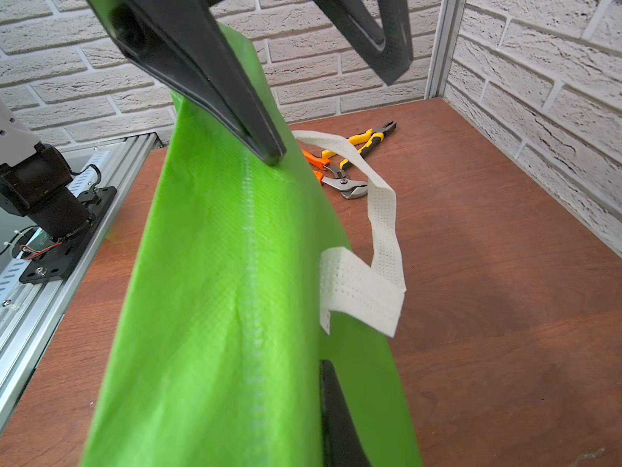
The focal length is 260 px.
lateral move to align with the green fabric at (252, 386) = Left: 0.017 meters.
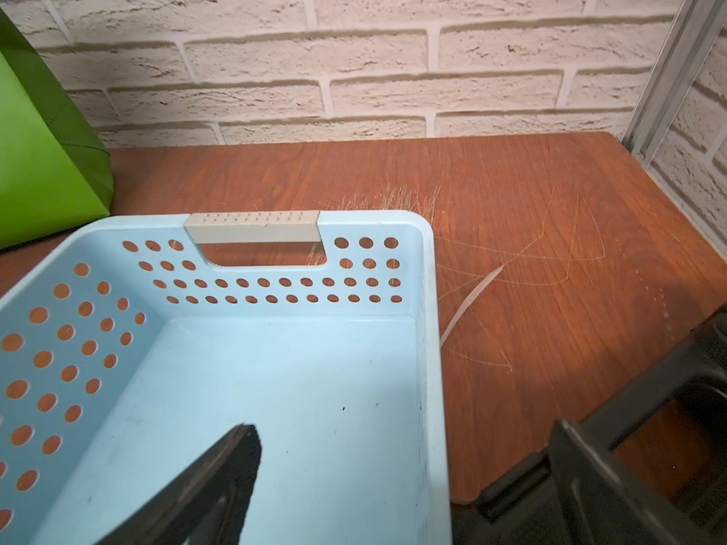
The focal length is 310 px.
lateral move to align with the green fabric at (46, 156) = Left: 0.322 meters.
